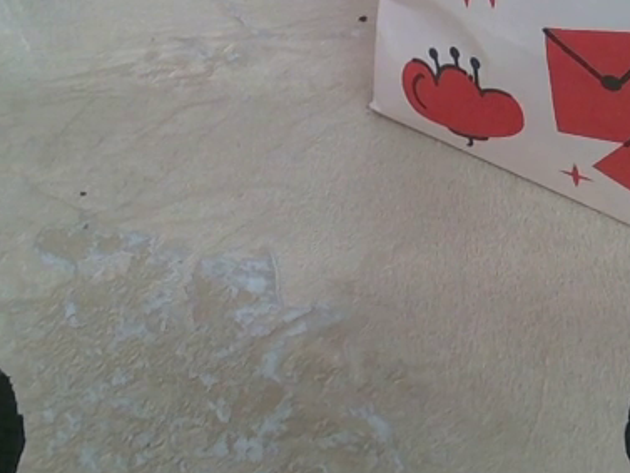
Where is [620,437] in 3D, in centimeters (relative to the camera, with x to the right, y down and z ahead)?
(7.0, 4.5, 15.2)

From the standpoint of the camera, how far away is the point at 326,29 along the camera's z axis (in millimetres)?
236

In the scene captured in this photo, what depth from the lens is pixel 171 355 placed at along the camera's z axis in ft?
0.559

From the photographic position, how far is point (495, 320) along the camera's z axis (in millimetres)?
170

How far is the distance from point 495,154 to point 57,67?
0.158 meters

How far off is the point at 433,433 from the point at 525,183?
0.260 ft

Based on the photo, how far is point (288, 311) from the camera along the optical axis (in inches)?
6.89

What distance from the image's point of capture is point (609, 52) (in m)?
0.139

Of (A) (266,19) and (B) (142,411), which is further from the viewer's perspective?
(A) (266,19)

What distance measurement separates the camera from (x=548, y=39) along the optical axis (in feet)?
0.477

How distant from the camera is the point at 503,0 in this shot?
0.144 metres

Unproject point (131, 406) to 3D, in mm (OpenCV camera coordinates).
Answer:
(-45, 41, 164)

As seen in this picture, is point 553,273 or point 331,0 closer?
point 553,273

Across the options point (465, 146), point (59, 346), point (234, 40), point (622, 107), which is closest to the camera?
point (622, 107)

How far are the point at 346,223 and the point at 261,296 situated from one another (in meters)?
0.033

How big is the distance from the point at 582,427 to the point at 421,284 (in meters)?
0.050

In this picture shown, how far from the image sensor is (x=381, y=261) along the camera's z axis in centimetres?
18.1

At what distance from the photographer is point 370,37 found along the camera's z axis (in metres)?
0.232

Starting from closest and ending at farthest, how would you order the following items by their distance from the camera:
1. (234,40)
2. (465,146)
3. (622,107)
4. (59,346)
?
1. (622,107)
2. (59,346)
3. (465,146)
4. (234,40)

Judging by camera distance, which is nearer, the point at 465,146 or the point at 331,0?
the point at 465,146

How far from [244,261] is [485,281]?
0.066 m

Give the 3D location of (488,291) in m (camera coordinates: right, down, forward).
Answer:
(0.046, 0.014, 0.174)

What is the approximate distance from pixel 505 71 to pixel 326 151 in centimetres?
6.4
